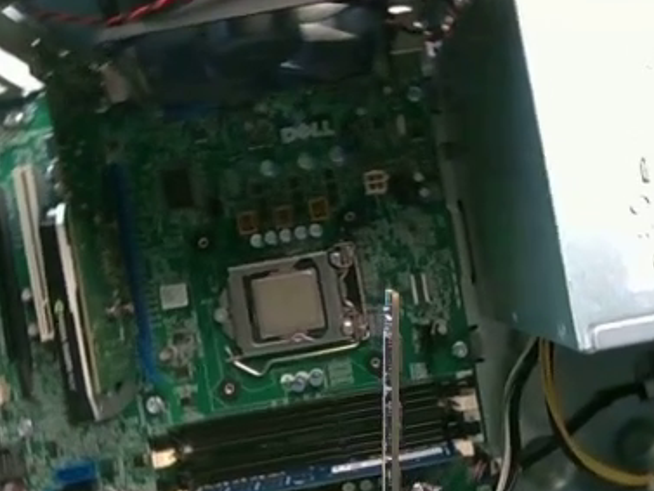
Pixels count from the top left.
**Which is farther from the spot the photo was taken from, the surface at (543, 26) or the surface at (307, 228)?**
the surface at (307, 228)

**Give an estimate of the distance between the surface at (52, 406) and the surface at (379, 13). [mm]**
approx. 248 mm

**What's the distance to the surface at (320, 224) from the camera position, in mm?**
approx. 348 mm

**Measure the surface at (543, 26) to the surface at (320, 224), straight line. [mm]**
approx. 166 mm

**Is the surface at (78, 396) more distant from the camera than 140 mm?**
yes

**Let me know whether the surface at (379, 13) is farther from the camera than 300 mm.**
no

